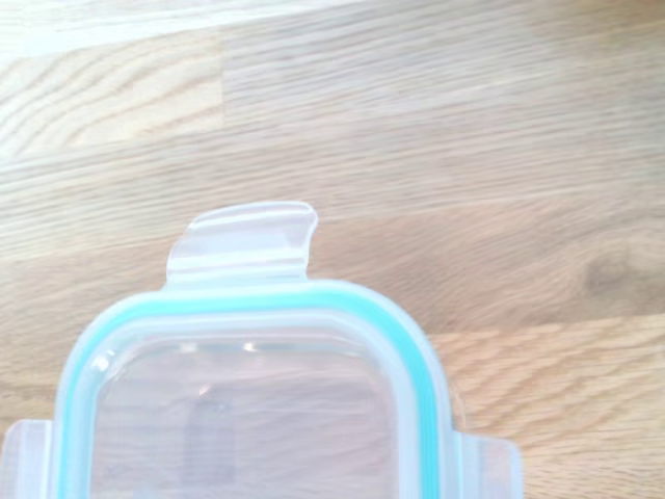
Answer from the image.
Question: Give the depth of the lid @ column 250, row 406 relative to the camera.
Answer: 249 millimetres

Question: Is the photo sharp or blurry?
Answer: Blurry

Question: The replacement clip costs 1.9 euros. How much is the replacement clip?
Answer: 1.9 euros

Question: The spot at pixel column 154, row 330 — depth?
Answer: 260 millimetres

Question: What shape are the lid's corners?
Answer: The lid's corners are rounded.

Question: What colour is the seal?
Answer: Turquoise

